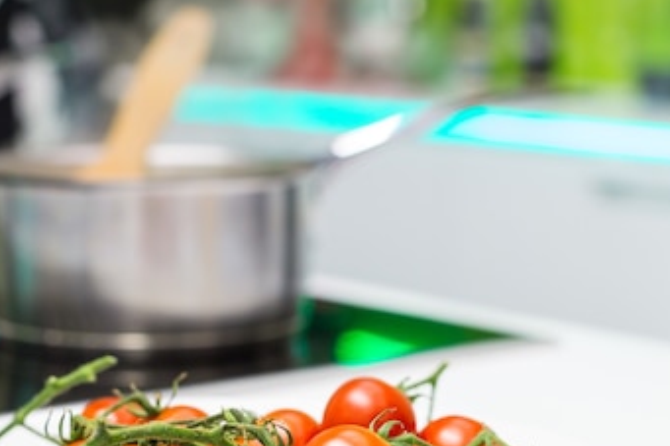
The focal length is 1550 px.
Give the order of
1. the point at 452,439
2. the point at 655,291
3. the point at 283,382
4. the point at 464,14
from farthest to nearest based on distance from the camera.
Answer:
the point at 464,14, the point at 655,291, the point at 283,382, the point at 452,439

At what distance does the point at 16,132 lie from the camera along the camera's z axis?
2.23 m

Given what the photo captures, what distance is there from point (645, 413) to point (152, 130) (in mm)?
466

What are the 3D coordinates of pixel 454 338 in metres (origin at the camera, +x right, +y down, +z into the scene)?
(0.09, 0.09, 1.21)

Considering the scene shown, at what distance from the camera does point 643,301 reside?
2419mm

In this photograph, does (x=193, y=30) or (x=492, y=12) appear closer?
(x=193, y=30)

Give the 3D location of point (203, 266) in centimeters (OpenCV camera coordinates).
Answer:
(-10, 3, 115)

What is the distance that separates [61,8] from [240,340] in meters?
2.65

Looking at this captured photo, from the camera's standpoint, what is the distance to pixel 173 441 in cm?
66

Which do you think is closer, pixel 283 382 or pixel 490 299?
pixel 283 382

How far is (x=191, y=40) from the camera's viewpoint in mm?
1204

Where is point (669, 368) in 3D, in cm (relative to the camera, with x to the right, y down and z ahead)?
(25, 11, 113)

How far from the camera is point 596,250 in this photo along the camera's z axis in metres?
2.52

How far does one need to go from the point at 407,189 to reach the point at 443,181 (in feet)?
0.31

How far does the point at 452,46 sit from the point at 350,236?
71 centimetres

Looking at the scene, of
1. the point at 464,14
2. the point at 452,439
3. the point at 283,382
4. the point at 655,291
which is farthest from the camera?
the point at 464,14

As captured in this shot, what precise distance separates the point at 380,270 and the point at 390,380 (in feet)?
6.23

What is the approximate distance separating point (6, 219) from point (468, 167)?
1607 millimetres

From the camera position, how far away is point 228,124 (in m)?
3.37

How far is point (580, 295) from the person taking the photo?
8.31ft

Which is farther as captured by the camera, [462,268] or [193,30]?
[462,268]

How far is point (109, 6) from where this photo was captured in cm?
376

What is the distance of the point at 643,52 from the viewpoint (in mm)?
2944
